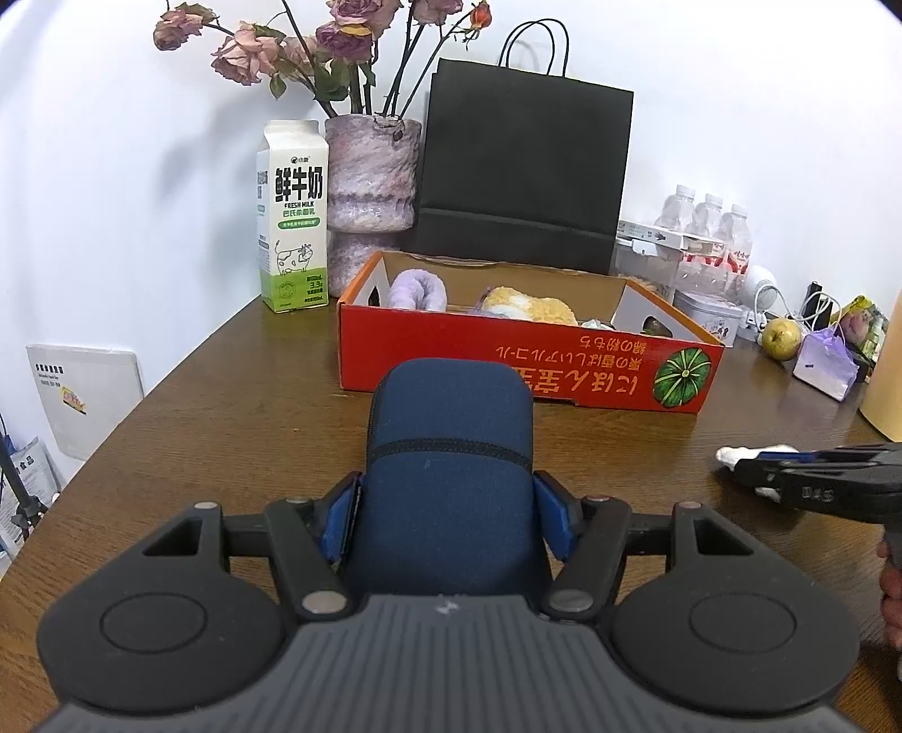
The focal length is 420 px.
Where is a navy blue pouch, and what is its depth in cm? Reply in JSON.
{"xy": [446, 520], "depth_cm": 12.0}
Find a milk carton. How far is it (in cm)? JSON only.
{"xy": [292, 156], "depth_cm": 40.2}
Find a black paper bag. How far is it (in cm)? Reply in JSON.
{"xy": [524, 156], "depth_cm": 45.8}
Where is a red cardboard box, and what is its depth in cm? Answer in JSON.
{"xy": [627, 367], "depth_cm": 31.9}
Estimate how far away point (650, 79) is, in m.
0.487
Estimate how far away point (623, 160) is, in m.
0.445
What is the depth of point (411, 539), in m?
0.116
